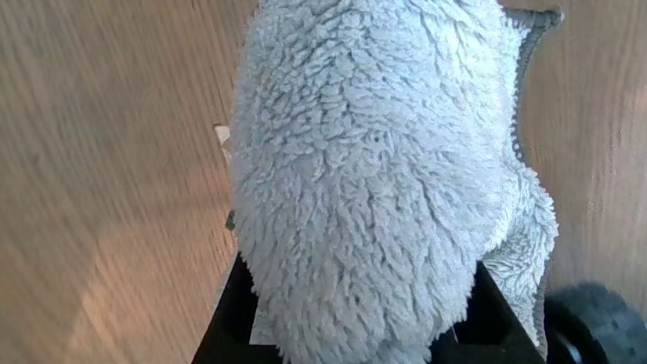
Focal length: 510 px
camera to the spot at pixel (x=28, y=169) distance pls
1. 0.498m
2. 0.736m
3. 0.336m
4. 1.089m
3
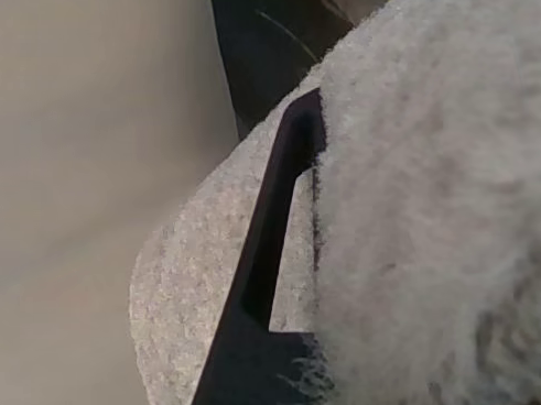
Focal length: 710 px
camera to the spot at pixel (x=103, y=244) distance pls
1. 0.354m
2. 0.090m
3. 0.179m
1
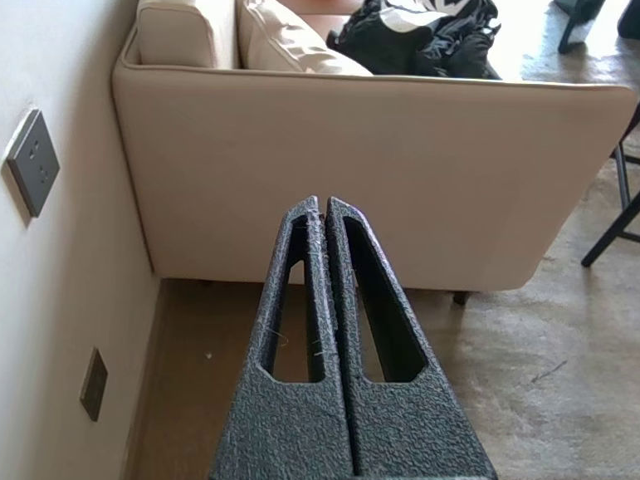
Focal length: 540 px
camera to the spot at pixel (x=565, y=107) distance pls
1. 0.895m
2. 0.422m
1
